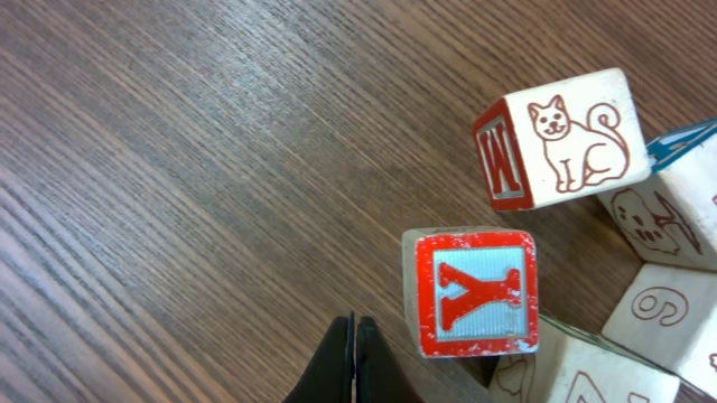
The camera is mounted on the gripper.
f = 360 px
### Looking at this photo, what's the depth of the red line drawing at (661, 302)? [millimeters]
~103 mm

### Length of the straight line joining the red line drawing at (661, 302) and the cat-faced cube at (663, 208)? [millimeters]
~29 mm

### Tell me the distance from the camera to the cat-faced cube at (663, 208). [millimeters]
~94 mm

